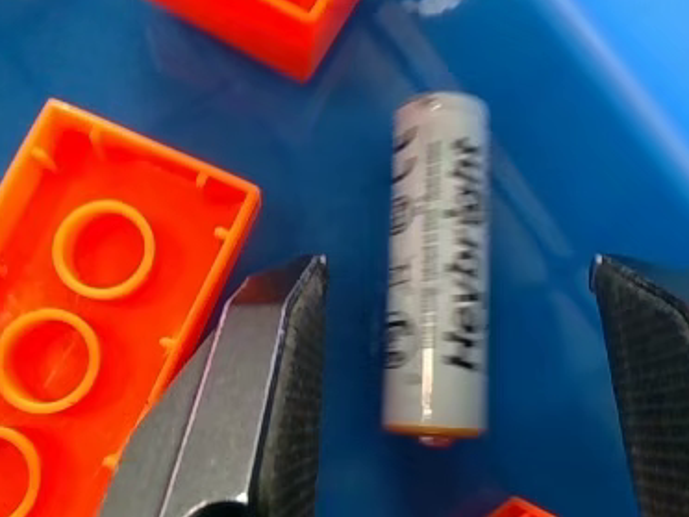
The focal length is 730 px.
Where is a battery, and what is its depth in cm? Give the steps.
Location: (436, 323)
Opposite edges: (434, 443), (438, 93)
Apparent span = √((438 − 434)² + (443 − 93)²) = 350 px
Actual span ≈ 5.1 cm
Distance from the camera = focal length × actual span / apparent span = 730 × 5.1 / 350 = 10.6 cm
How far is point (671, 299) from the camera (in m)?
0.080
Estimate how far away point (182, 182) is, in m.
0.108
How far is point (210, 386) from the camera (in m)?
0.070
